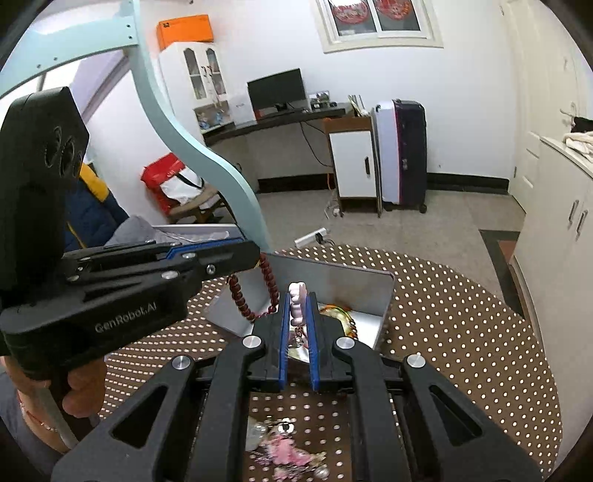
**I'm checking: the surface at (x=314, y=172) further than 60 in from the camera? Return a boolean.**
true

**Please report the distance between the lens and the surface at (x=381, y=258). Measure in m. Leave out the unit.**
0.280

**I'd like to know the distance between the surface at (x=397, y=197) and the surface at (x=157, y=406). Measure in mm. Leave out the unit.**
1672

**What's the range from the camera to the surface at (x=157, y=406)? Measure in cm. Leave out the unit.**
4.8

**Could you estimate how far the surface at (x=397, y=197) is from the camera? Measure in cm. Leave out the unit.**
149.2

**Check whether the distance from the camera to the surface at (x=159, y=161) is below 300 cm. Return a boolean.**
true

